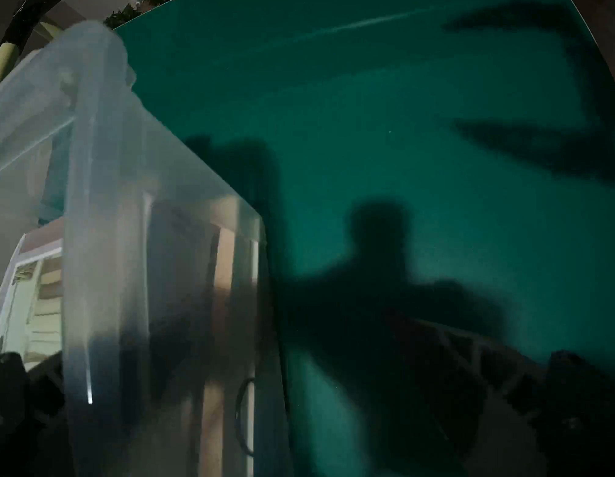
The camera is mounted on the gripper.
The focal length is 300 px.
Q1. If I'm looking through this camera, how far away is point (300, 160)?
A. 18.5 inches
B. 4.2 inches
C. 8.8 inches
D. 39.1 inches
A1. C

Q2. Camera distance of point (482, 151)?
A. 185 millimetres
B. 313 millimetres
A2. A

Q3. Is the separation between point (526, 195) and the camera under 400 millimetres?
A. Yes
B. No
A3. A

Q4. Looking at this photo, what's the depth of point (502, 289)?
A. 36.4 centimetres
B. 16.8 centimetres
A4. B

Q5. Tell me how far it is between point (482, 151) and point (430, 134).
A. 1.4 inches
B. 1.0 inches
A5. A

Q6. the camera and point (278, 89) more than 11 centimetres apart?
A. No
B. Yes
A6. B

